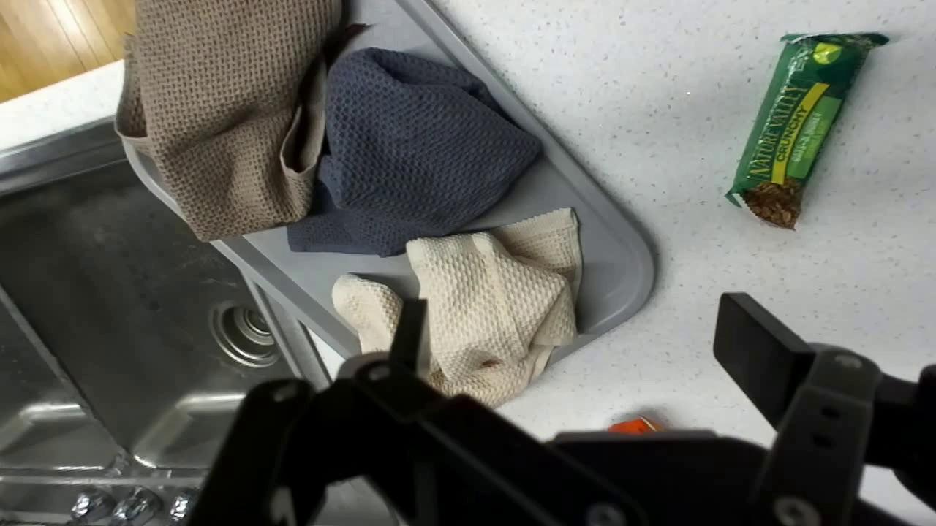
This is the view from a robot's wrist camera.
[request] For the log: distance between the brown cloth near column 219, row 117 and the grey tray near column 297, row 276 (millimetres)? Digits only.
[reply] 181
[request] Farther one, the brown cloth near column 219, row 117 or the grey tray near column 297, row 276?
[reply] grey tray
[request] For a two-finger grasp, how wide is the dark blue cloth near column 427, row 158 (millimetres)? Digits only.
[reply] 125
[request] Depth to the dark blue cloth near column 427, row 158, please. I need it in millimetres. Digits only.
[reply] 367
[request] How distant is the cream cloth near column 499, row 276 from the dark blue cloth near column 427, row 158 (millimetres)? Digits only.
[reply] 103
